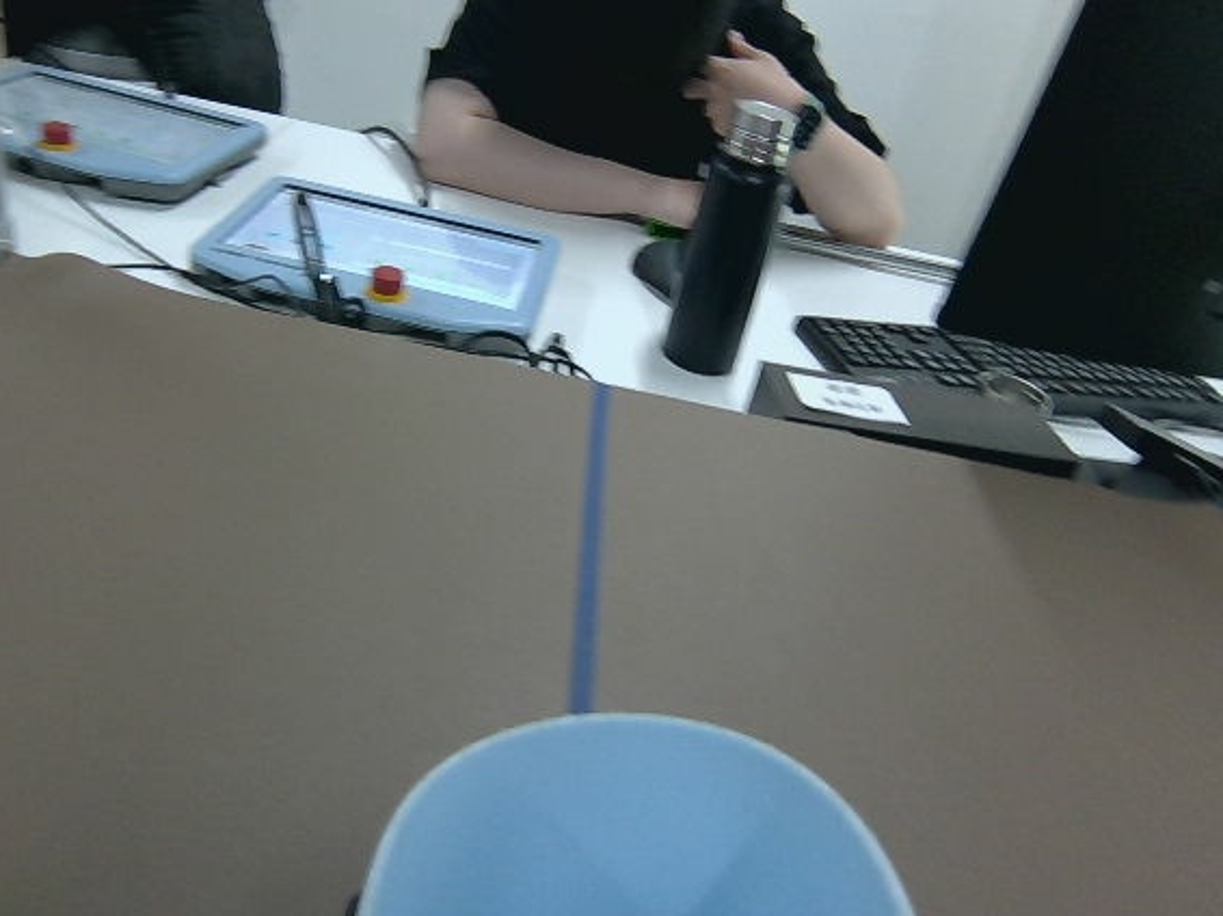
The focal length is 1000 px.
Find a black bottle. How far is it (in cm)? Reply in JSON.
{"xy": [750, 186], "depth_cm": 79.4}
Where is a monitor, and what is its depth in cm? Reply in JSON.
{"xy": [1096, 256], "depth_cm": 67.4}
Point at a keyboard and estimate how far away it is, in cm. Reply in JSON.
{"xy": [861, 348], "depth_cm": 94.3}
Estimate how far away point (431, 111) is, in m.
1.139
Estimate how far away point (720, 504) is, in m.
0.539
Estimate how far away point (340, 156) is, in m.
1.146
